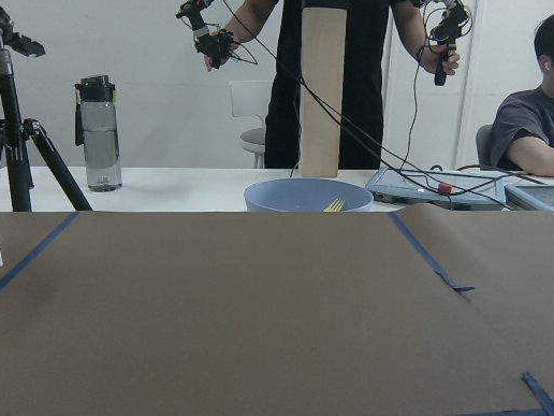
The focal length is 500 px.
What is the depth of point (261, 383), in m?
0.324
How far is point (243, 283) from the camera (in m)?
0.458
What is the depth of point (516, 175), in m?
1.284
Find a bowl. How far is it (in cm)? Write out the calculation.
Position in the image: (291, 194)
Opposite edges: (244, 194), (370, 194)
Size in the image = 370 - 244 = 126 px
Real size ≈ 19.7 cm
Distance = focal length × real size / size in the image = 500 × 19.7 / 126 = 78.2 cm
